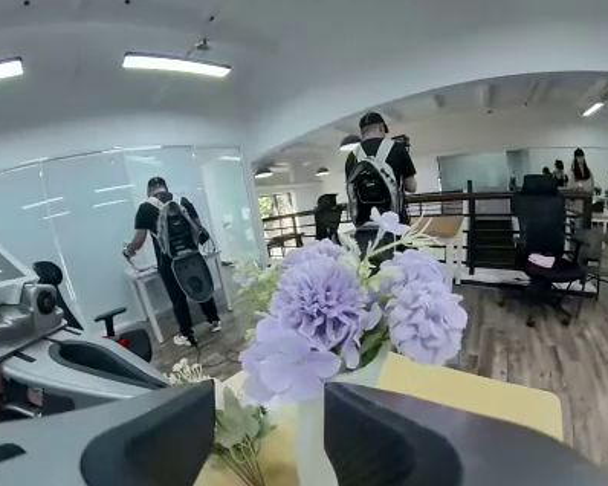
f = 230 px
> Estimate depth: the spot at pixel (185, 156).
11.4 ft
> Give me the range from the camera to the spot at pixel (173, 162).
10.8 ft
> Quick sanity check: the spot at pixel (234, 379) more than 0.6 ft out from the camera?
Yep
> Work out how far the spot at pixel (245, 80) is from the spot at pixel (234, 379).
16.1 ft
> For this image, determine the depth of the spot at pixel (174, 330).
7.8 ft
